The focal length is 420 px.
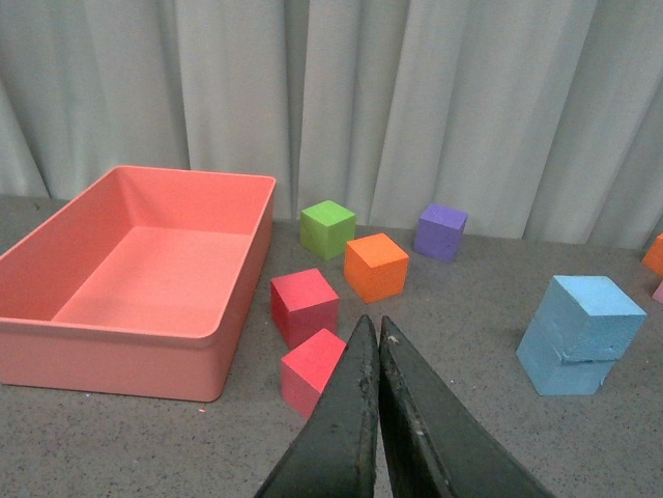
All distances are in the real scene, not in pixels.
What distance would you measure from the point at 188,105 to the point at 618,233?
2.451ft

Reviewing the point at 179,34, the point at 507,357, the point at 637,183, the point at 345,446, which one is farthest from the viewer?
the point at 637,183

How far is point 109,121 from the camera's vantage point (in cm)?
66.8

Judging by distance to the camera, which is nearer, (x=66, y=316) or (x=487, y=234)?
(x=66, y=316)

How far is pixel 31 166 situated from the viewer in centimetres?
70.0

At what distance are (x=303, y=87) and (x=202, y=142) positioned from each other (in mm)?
183

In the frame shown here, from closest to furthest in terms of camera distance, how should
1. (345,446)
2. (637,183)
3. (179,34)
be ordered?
(345,446)
(179,34)
(637,183)

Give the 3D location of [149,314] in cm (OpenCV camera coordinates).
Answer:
(-21.9, 7.2, 49.8)

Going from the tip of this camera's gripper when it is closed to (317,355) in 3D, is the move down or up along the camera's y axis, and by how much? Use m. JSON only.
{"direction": "down", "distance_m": 0.071}

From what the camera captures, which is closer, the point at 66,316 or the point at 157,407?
the point at 157,407

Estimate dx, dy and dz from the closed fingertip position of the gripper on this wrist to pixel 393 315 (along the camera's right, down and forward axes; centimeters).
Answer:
(7.0, 5.6, 42.3)

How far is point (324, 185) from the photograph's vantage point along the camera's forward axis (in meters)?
0.67

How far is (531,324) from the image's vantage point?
448 millimetres

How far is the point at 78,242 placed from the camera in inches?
20.49

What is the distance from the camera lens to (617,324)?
374mm

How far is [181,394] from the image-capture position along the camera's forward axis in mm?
392

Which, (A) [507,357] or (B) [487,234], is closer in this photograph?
(A) [507,357]

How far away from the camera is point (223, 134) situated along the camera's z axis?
25.39 inches

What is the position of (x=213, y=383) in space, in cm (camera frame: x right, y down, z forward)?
(-10.9, 11.9, 38.3)

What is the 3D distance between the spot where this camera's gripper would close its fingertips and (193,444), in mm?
327

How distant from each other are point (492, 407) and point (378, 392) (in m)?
0.39

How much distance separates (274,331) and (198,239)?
240mm

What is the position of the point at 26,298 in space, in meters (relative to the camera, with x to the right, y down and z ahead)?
(-0.324, 0.046, 0.435)

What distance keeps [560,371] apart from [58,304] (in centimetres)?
56.3

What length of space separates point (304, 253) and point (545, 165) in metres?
0.41

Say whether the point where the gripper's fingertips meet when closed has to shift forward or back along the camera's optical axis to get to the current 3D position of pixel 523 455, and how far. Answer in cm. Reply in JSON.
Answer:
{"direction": "forward", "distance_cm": 27.2}

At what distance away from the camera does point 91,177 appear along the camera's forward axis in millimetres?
722
